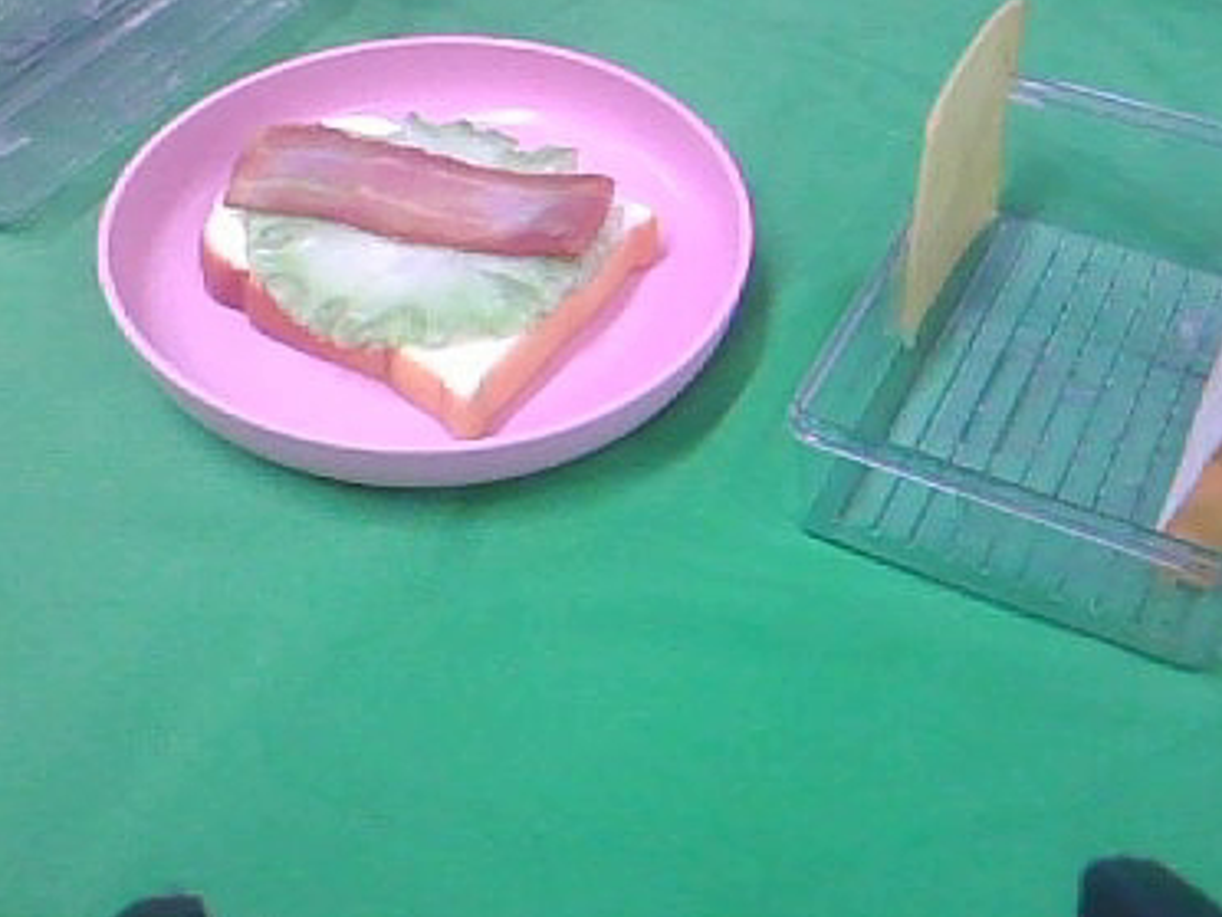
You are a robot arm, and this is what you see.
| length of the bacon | 12 centimeters |
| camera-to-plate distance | 50 centimeters |
